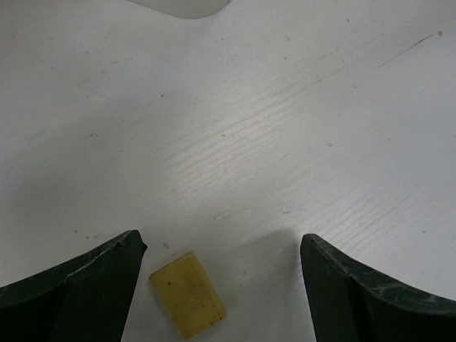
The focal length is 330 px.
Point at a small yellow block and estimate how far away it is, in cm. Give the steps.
Pixel: (192, 302)
Opposite edges: (170, 264), (207, 328)
Size in pixels = √((207 - 170)² + (328 - 264)²) = 74 px
Real size ≈ 3.4 cm
Distance from the camera = focal length · real size / size in pixels = 330 · 3.4 / 74 = 15.2 cm
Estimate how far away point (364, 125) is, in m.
0.168
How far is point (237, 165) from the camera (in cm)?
15.9
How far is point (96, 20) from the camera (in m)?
0.156
